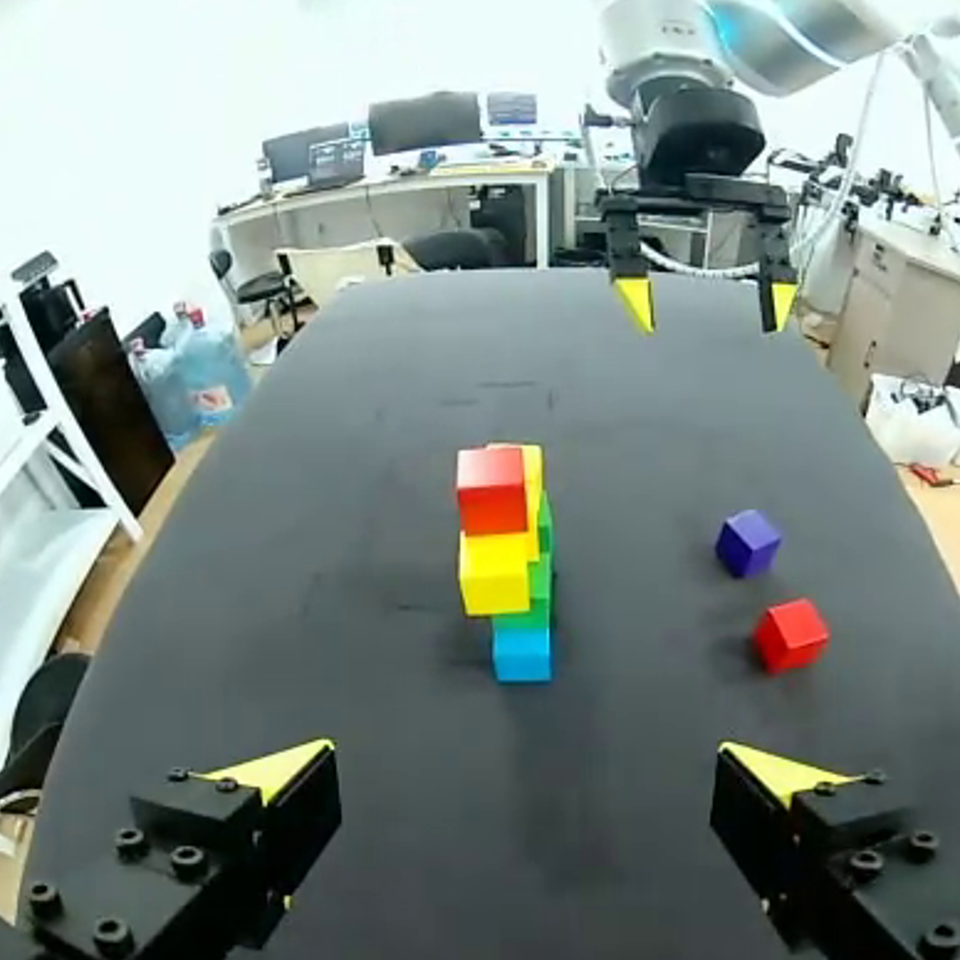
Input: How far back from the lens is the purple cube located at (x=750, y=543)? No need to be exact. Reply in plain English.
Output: The purple cube located at (x=750, y=543) lies at roughly 0.31 meters from the camera.
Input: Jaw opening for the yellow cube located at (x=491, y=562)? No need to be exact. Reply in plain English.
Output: A grasp on the yellow cube located at (x=491, y=562) requires a jaw opening of about 0.03 meters.
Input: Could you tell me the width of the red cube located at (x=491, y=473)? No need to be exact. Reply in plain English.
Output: A gripper closing on the red cube located at (x=491, y=473) needs an opening of about 0.03 meters.
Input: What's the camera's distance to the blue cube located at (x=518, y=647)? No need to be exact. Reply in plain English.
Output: The blue cube located at (x=518, y=647) is at a depth of 0.27 meters.
